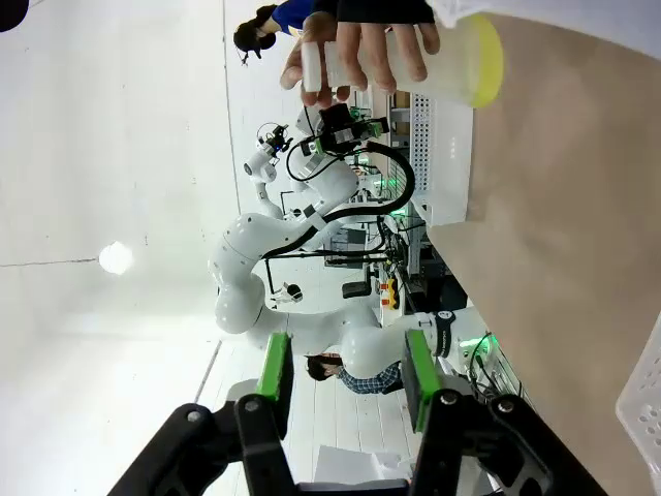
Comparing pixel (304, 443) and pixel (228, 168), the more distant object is pixel (228, 168).
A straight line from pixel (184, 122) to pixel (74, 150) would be 4.9 ft long.
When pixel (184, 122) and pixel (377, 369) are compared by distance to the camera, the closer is pixel (377, 369).
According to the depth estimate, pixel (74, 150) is 12.0 ft from the camera.
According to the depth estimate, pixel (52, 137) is 11.0 ft from the camera.
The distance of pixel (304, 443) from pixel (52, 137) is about 13.8 ft.
